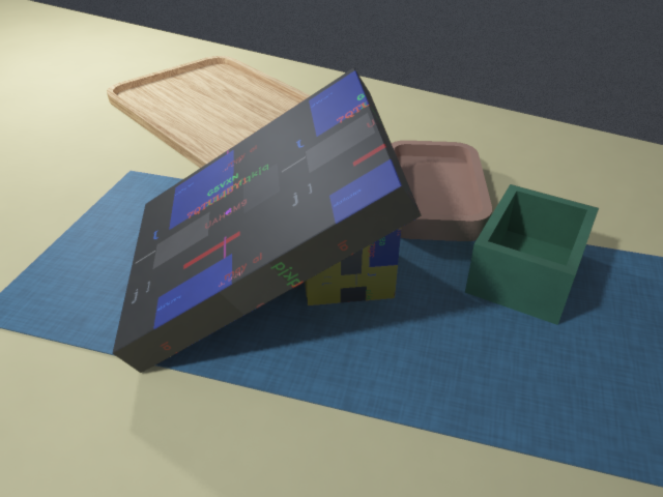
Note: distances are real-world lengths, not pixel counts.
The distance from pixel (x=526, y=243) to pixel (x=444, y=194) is 0.092 meters.
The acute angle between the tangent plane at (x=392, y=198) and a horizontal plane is 89°.
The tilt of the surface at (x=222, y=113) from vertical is 90°.
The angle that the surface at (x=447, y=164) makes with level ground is 0°.
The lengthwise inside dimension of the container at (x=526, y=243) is 0.075 meters.
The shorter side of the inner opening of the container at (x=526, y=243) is 0.055 meters.
